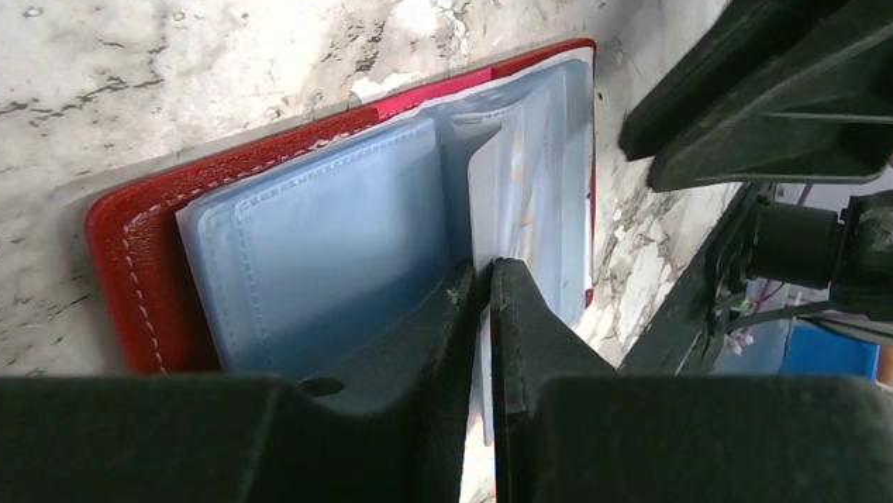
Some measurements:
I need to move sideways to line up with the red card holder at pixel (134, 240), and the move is 51 millimeters to the left.
